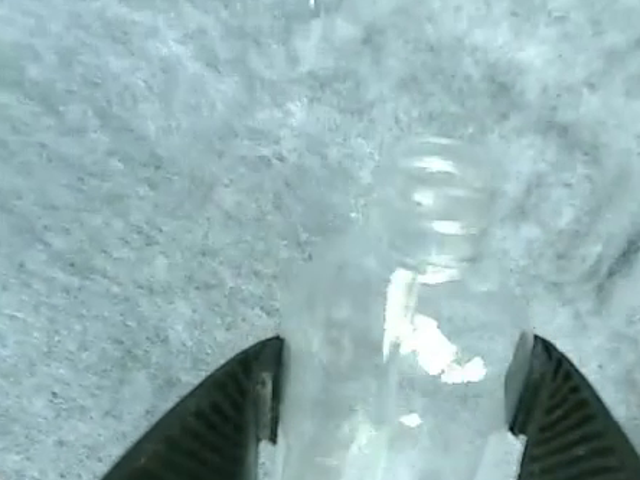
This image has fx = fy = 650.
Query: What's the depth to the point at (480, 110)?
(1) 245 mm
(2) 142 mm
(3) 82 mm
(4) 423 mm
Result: 2
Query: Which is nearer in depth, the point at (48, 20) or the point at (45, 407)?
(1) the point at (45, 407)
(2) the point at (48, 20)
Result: 2
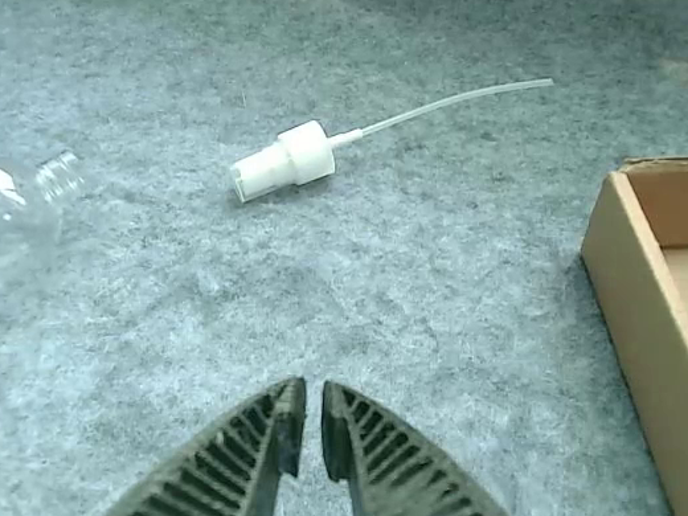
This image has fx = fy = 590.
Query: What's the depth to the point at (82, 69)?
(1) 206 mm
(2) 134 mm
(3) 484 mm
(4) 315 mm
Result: 4
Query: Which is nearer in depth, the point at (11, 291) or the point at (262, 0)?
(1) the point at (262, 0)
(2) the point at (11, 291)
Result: 2
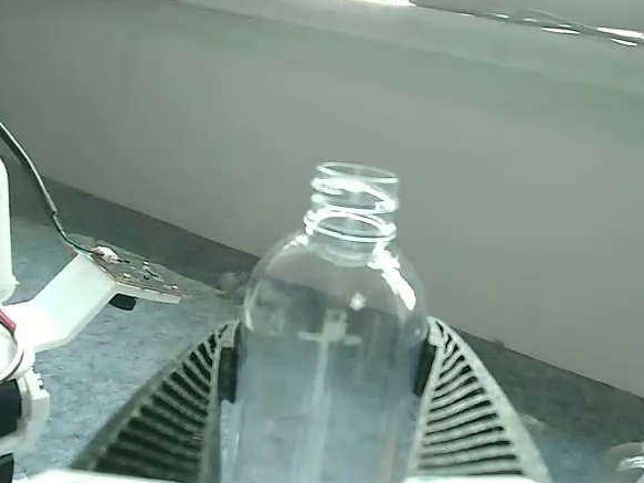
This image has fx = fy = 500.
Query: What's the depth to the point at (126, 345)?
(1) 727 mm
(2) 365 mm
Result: 2
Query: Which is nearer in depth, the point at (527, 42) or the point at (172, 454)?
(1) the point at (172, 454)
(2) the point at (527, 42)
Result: 1
